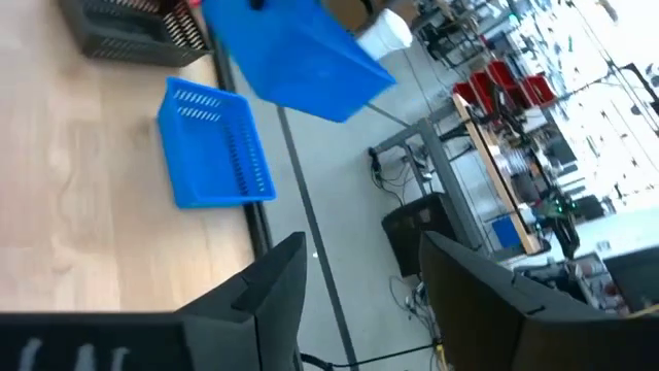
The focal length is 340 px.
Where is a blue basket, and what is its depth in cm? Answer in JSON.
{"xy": [211, 143], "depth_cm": 43.6}
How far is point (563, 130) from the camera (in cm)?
349.6
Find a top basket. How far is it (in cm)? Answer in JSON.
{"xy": [127, 21], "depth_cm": 42.3}
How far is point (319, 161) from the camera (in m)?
2.225
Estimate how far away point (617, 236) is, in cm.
315.8
